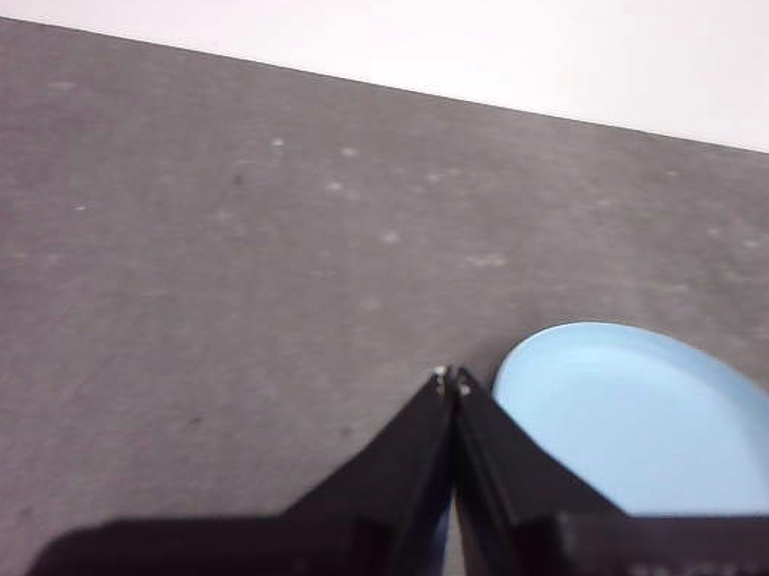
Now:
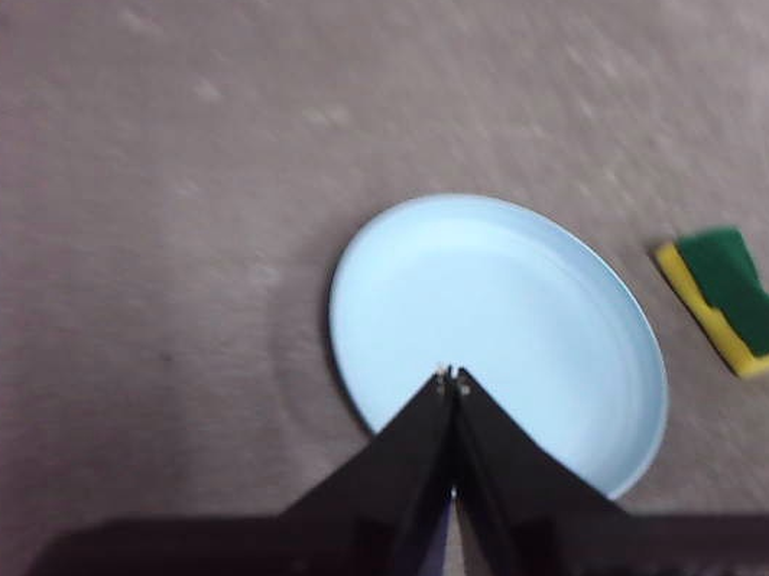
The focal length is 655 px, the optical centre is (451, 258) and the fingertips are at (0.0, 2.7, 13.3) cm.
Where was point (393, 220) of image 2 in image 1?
[549, 336]
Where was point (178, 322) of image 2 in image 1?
[359, 404]
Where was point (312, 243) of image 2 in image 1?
[475, 355]
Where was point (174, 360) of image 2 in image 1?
[353, 434]
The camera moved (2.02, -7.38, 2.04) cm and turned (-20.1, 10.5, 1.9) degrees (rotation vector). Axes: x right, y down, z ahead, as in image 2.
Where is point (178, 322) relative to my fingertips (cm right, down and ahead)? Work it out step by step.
Same point in image 1: (359, 404)
Lens distortion: small
Corrected for the turn = (359, 404) rotated by (20.1, -10.5, -1.9) degrees = (235, 177)
Disparity in y = 177 - 322 = -145 px
Pixels from centre = 177 - 258 = -81 px
Depth = (focal length * move down - pixels from centre * move ahead) / disparity = (655 * (-7.38) - (-81) * 2.04) / (-145) = (-4833.9 - (-165.24)) / (-145) = -4668.66 / (-145) = 32.2 cm
Right of the camera = (x - centre x) * depth / focal length = (178 - 451) * 32.2 / 655 = -13.4 cm
Down from the camera = (y - centre y) * depth / focal length = (322 - 258) * 32.2 / 655 = 3.1 cm
From the fingertips = (right, down, depth) - fingertips = (-13.4, 3.1, 32.2) - (0.0, 2.7, 13.3) = (-13.4, 0.4, 18.9) cm
Between the fingers? no
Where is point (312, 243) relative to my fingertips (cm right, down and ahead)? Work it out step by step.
Same point in image 1: (475, 355)
Lens distortion: small
Corrected for the turn = (475, 355) rotated by (20.1, -10.5, -1.9) degrees = (352, 123)
Disparity in y = 123 - 243 = -120 px
Pixels from centre = 123 - 258 = -135 px
Depth = (focal length * move down - pixels from centre * move ahead) / disparity = (655 * (-7.38) - (-135) * 2.04) / (-120) = (-4833.9 - (-275.4)) / (-120) = -4558.5 / (-120) = 38.0 cm
Right of the camera = (x - centre x) * depth / focal length = (312 - 451) * 38.0 / 655 = -8.1 cm
Down from the camera = (y - centre y) * depth / focal length = (243 - 258) * 38.0 / 655 = -0.9 cm
From the fingertips = (right, down, depth) - fingertips = (-8.1, -0.9, 38.0) - (0.0, 2.7, 13.3) = (-8.1, -3.6, 24.7) cm
Between the fingers? no
